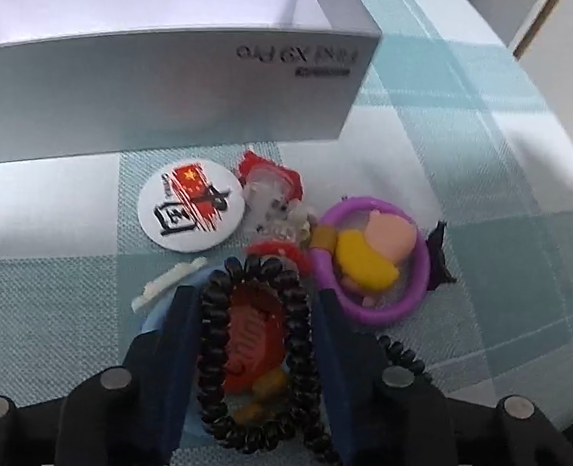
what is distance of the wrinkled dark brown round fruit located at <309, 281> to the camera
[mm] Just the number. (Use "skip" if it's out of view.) skip
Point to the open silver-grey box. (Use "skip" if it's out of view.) <148, 94>
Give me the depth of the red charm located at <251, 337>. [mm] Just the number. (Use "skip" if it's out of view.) 127
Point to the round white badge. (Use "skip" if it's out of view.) <190, 205>
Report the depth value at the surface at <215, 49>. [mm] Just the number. 129
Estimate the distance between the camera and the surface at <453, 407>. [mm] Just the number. 71
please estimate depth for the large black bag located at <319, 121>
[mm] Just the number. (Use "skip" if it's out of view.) skip
